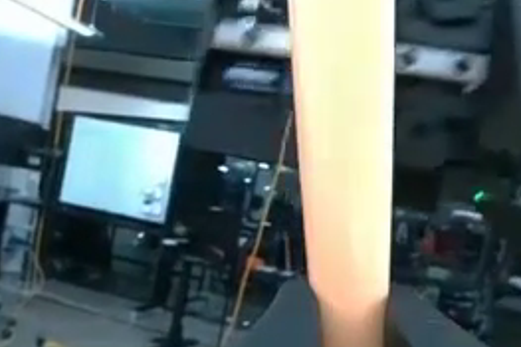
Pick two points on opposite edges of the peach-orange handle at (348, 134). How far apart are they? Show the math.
True size ≈ 1.5 cm
Edges: (298, 134), (393, 134)
Apparent size = 393 − 298 = 95 px
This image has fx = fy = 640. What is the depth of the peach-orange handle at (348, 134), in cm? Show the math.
Distance = focal length × true size / apparent size = 640 × 1.5 / 95 = 10.1 cm
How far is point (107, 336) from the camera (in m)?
4.870
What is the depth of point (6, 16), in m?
5.029
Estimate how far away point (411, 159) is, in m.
0.257
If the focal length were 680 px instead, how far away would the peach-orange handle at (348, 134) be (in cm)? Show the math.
Distance = focal length × true size / apparent size = 680 × 1.5 / 95 = 10.7 cm
